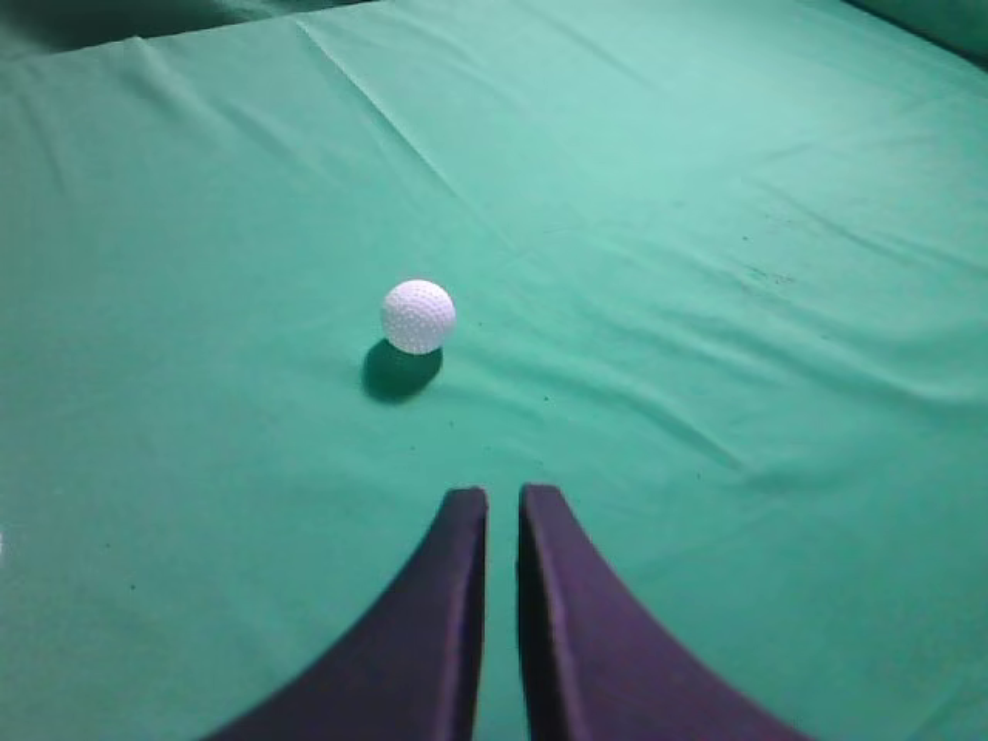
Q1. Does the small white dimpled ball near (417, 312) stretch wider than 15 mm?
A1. Yes.

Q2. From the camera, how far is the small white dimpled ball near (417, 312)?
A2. Close to 15 in.

